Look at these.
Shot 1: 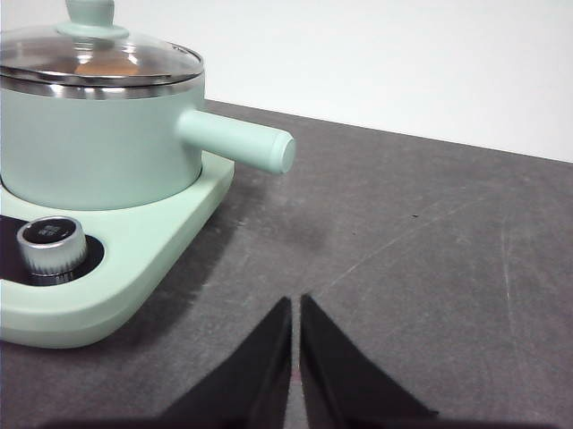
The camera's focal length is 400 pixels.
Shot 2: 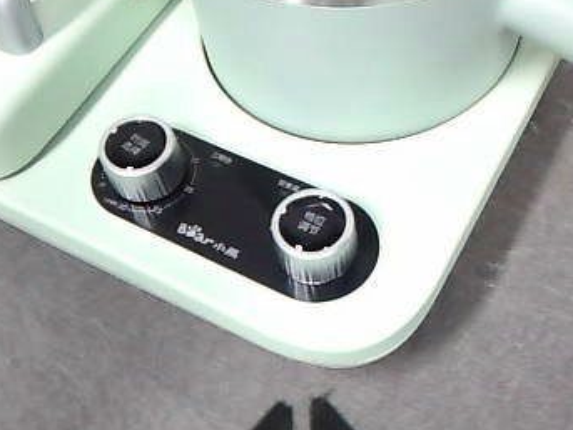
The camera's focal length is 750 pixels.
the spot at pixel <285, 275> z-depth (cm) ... 30
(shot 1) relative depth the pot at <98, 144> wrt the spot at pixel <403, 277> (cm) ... -9
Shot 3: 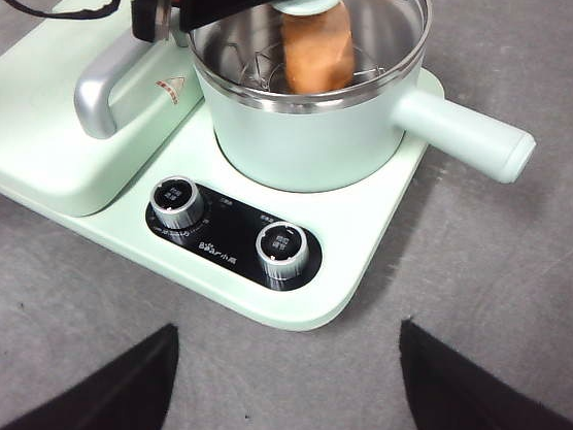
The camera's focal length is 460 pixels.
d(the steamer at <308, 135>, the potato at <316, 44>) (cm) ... 6
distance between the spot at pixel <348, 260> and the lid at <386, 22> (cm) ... 18
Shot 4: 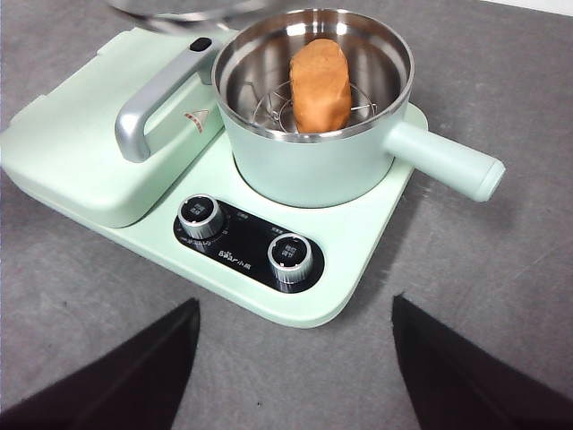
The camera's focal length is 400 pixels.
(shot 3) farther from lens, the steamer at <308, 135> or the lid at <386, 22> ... lid
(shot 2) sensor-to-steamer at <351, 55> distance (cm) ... 29
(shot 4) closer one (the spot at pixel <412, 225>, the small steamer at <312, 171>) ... small steamer at <312, 171>
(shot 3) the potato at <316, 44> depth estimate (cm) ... 30
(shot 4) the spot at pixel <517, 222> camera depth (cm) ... 39
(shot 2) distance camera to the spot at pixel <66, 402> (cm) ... 34
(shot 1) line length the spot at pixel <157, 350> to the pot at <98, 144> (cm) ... 14
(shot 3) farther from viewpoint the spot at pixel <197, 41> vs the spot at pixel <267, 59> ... spot at pixel <267, 59>
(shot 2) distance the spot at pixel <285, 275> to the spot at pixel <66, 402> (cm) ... 12
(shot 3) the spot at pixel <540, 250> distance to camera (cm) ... 36
